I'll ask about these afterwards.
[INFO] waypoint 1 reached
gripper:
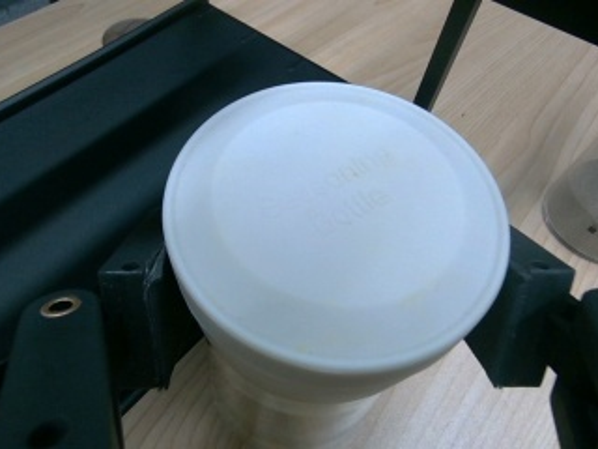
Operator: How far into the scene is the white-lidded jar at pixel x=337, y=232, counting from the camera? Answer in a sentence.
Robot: The white-lidded jar at pixel x=337, y=232 lies at roughly 7.1 cm from the camera.
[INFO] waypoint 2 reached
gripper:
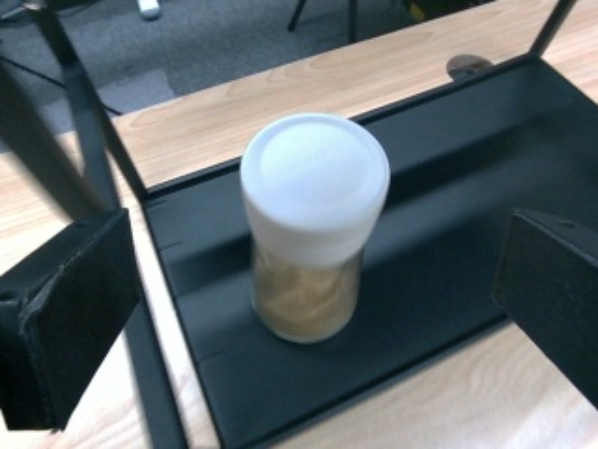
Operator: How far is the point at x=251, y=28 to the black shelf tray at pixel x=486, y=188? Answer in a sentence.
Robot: The point at x=251, y=28 and the black shelf tray at pixel x=486, y=188 sit about 163.9 cm from each other.
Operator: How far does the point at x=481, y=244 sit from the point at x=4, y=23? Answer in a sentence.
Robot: The 3D distance between the point at x=4, y=23 and the point at x=481, y=244 comes to 197.8 cm.
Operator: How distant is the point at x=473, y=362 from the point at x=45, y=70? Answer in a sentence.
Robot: The real-world distance between the point at x=45, y=70 and the point at x=473, y=362 is approximately 183.3 cm.
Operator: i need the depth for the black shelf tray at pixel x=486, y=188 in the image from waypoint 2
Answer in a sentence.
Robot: The black shelf tray at pixel x=486, y=188 in the image from waypoint 2 is at a depth of 34.3 cm.
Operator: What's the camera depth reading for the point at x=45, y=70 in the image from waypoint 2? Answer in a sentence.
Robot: The camera sees the point at x=45, y=70 in the image from waypoint 2 at a depth of 155.0 cm.
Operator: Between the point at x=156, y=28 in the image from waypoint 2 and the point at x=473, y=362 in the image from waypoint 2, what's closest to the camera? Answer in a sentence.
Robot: Of the point at x=473, y=362 in the image from waypoint 2 and the point at x=156, y=28 in the image from waypoint 2, the one nearer the lens is the point at x=473, y=362 in the image from waypoint 2.
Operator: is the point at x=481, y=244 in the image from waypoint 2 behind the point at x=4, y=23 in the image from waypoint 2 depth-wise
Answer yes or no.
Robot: No.
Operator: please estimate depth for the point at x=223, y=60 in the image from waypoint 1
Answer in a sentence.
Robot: The estimated depth of the point at x=223, y=60 in the image from waypoint 1 from the camera is 30.3 cm.
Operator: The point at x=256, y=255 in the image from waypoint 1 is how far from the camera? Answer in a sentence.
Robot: The point at x=256, y=255 in the image from waypoint 1 has a depth from the camera of 6.7 cm.
